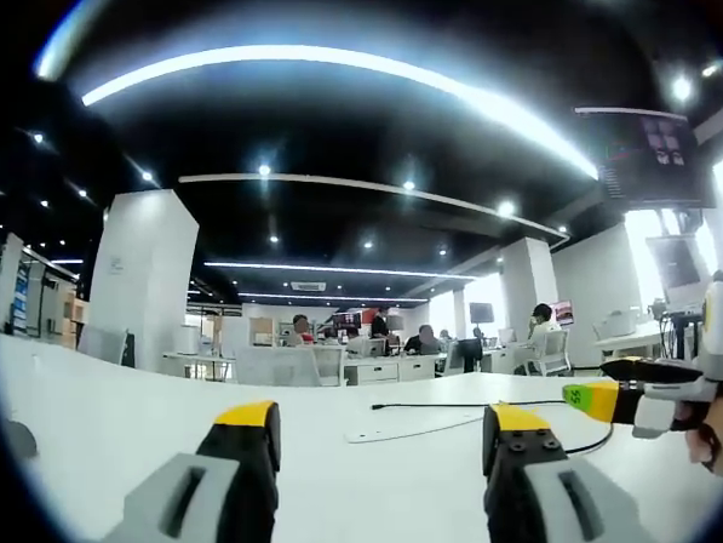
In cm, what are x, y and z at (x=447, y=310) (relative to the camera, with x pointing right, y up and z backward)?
(223.5, -101.6, -635.5)

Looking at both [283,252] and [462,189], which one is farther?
[283,252]

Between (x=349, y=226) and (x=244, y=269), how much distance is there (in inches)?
106.36

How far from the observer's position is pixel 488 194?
316.1cm

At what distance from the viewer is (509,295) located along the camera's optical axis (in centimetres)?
419.2

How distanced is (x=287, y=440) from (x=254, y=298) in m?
6.053

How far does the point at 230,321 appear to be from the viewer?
2.105 meters

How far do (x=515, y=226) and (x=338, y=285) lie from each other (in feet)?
12.879

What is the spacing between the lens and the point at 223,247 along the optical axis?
449.2 cm

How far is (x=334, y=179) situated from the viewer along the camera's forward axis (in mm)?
2735

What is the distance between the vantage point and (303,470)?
0.258m

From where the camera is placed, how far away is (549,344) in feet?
7.889

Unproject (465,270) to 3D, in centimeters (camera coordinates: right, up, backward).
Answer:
(254.3, 3.1, -591.3)

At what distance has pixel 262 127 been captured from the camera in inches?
83.78

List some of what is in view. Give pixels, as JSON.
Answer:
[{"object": "desk", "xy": [115, 434]}, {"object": "cable", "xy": [466, 405]}, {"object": "hanging screen", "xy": [654, 155]}]

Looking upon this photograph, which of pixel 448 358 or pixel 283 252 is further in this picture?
pixel 283 252

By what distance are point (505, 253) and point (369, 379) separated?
145.81 inches

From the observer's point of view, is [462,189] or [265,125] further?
[462,189]
